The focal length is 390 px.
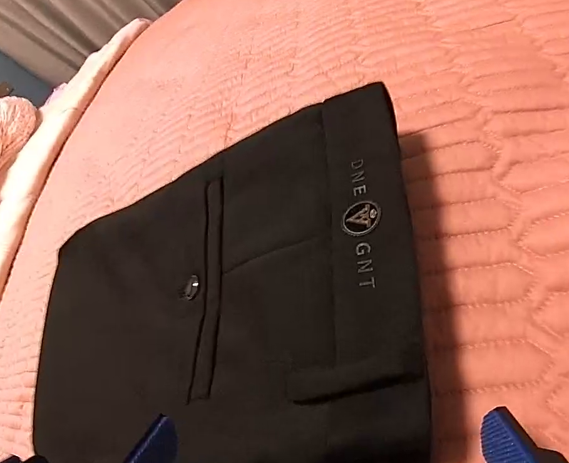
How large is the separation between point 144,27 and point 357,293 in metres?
1.503

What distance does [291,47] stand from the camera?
406mm

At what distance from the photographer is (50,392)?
27.5 cm

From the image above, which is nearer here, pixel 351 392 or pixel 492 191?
pixel 351 392

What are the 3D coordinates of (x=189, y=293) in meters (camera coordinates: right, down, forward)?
(-0.058, 0.036, 0.226)

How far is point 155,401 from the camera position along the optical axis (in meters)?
0.199

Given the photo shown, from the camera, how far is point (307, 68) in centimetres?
35.7

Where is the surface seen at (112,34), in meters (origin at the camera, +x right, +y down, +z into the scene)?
(-0.902, -1.057, 1.673)

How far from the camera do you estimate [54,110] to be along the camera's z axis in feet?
3.572

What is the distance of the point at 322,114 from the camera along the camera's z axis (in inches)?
8.58

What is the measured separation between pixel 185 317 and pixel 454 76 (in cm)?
24.6

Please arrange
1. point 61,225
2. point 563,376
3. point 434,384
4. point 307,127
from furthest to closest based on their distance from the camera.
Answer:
point 61,225, point 307,127, point 434,384, point 563,376

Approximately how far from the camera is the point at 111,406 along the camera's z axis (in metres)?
0.222

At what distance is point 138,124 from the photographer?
1.824 ft

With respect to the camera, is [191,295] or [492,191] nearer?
[492,191]

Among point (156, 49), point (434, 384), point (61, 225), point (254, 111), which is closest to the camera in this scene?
point (434, 384)

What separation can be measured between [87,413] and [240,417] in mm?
154

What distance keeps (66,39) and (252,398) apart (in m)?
2.192

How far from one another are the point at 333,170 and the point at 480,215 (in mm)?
80

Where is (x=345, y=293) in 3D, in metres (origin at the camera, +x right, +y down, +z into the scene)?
(0.025, 0.026, 0.157)

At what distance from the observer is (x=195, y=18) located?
0.807 meters

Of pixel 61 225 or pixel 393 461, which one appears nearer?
pixel 393 461

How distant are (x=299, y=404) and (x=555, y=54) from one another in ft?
0.948
